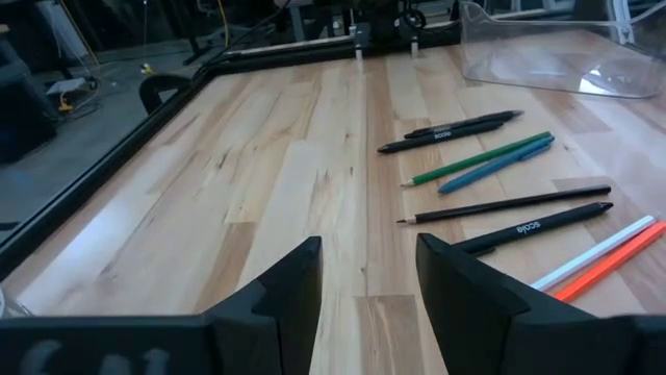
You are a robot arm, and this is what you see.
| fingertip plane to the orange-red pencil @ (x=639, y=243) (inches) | 4.2 |
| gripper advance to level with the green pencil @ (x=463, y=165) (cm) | 22.7 |
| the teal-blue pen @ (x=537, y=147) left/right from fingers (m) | 0.192 to the right |
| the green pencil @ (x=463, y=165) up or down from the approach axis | down |
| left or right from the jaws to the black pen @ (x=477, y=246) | right |
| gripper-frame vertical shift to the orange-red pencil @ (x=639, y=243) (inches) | 2.2 down |
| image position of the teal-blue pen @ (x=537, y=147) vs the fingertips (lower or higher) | higher |
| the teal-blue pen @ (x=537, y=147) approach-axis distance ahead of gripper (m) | 0.238 |
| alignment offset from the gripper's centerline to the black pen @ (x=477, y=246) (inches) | 3.7 to the right, 2.7 down |
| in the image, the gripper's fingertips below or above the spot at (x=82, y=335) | above |
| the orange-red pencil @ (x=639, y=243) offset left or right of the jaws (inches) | 7.8 to the right |
